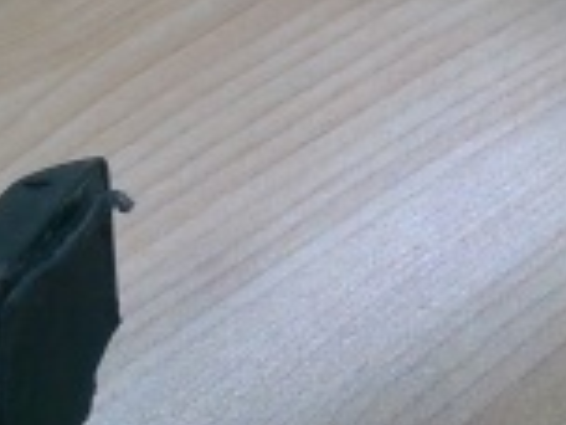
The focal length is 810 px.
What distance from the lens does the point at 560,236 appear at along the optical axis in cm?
15.5

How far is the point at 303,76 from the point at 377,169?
0.032 m

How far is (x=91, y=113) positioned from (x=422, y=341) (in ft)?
0.292

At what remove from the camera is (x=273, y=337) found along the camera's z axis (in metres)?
0.147

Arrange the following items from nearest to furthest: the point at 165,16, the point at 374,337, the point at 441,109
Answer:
the point at 374,337 → the point at 441,109 → the point at 165,16

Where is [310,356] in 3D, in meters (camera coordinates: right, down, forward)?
(0.005, 0.025, 0.145)

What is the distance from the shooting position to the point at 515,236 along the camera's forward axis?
0.156m

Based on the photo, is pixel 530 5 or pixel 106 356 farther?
pixel 530 5

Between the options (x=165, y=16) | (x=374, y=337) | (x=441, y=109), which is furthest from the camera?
(x=165, y=16)

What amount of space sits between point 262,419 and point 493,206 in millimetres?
62

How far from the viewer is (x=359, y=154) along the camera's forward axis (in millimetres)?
170

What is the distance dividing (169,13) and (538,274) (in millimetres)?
108

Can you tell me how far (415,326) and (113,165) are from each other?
0.235 feet

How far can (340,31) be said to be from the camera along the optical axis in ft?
0.629

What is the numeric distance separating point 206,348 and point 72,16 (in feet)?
0.323

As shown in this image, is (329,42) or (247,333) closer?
(247,333)

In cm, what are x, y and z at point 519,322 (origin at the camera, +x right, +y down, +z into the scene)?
(4.2, 2.0, 14.5)

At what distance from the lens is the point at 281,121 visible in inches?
6.94

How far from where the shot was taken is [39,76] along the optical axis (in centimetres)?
18.9

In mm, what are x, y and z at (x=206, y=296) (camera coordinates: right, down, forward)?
(-14, 15, 153)

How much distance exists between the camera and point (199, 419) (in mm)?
139

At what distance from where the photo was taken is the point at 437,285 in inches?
5.94
